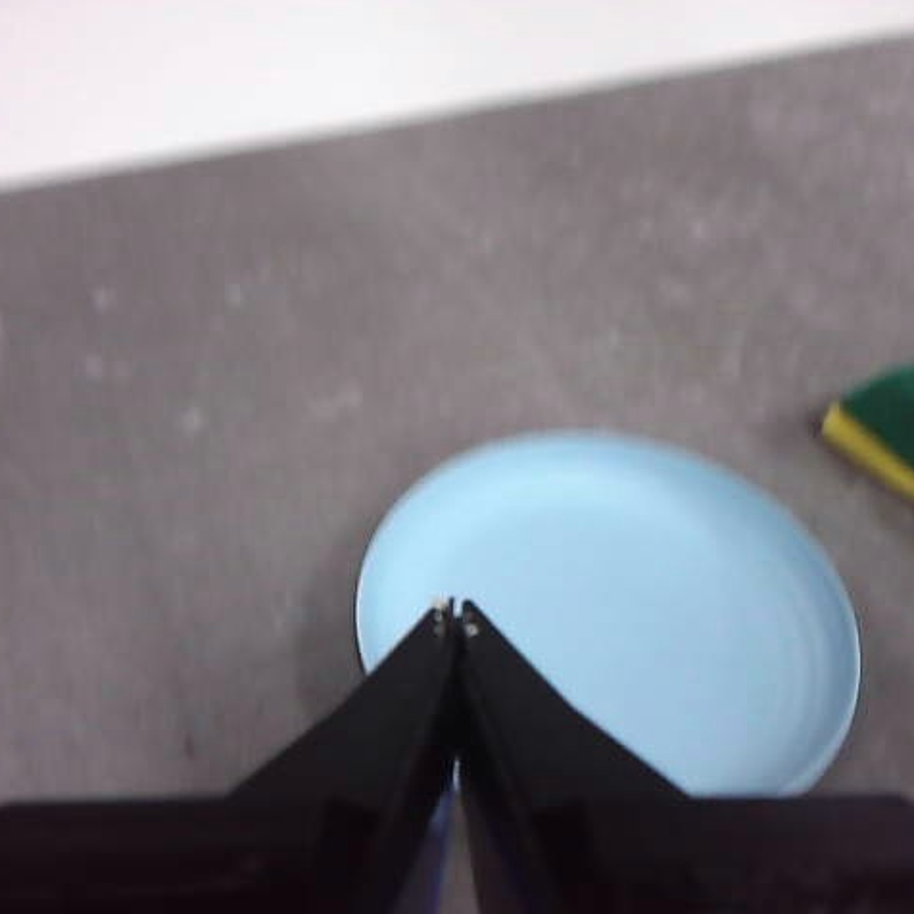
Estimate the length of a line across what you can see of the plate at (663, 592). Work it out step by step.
Physical size: about 20.5 cm
Edges: (392, 508), (857, 687)
Size in the image = sqrt((857 - 392)^2 + (687 - 508)^2) = 498 px
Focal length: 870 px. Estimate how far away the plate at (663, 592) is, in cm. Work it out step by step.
Distance = focal length * physical size / size in the image = 870 * 20.5 / 498 = 35.8 cm
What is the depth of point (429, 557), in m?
0.397
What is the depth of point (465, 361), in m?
0.523
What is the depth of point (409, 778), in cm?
8.9
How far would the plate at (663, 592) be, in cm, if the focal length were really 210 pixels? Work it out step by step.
Distance = focal length * physical size / size in the image = 210 * 20.5 / 498 = 8.6 cm
